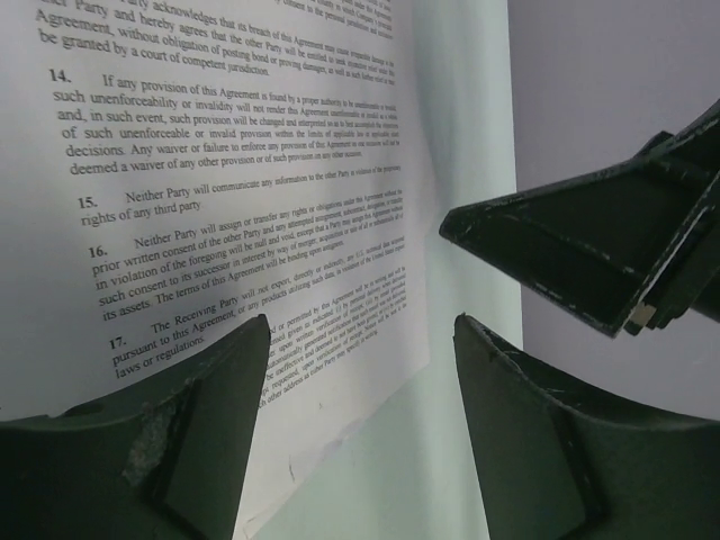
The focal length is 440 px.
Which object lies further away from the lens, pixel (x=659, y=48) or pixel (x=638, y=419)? Pixel (x=659, y=48) is further away.
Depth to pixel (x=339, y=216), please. Roughly 0.218m from the viewpoint.
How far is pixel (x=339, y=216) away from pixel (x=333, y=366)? Looks like 0.074m.
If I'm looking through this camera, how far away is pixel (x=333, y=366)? I'd estimate 0.222m.
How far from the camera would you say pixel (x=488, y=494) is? Maybe 0.111m.
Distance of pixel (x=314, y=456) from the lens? I'd say 0.212m.
